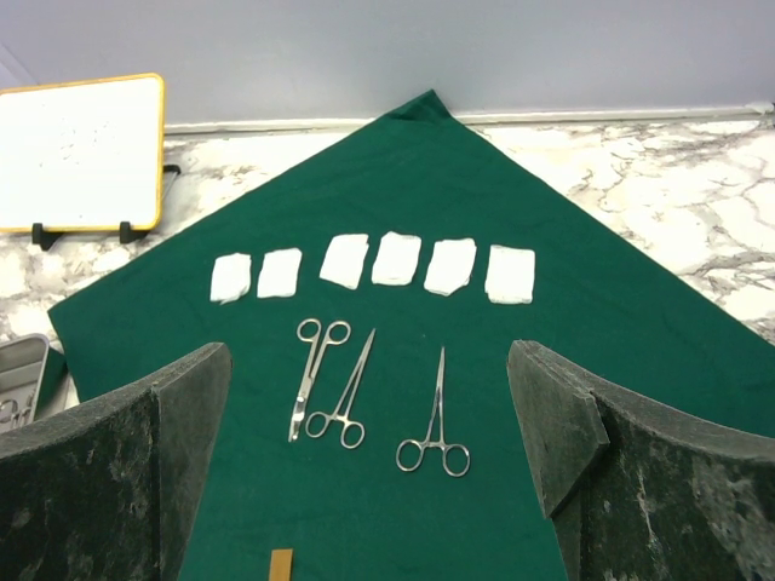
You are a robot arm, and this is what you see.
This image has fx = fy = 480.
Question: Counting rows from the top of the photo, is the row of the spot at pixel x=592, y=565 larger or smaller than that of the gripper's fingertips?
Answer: Larger.

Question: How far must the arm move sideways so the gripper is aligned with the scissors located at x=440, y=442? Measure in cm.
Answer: 5.4 to the right

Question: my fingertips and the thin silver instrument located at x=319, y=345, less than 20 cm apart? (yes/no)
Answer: No.

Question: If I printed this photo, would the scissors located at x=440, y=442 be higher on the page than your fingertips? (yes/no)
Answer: No.

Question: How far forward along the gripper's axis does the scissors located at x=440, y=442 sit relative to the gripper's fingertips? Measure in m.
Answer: 0.089

